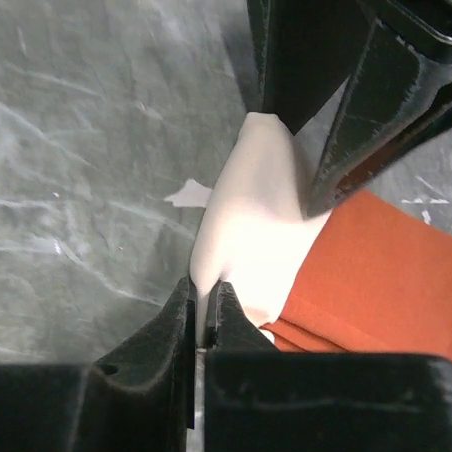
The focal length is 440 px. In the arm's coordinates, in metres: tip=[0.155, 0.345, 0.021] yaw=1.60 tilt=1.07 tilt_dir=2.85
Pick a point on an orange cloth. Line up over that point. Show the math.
Orange cloth: pixel (400, 290)
Going straight down, the gripper lands at: (191, 291)
Gap right in the image ≈ 0.110 m
Gap up in the image ≈ 0.000 m
Image right, in the arm's axes = (cos(yaw), sin(yaw)) = (cos(1.60), sin(1.60)) = (-0.029, 1.000)
Image up, in the arm's axes = (-sin(yaw), cos(yaw)) = (-1.000, -0.029)
Move = gap right × image right + gap up × image up = 0.110 × (-0.029, 1.000) + 0.000 × (-1.000, -0.029) = (-0.003, 0.110) m
Target = tip + move = (0.155, 0.345) + (-0.003, 0.110) = (0.152, 0.455) m
Distance to move = √((-0.003)² + 0.110²) = 0.110 m
Already lined up (within 0.02 m)? 0.110 ≥ 0.02, so no
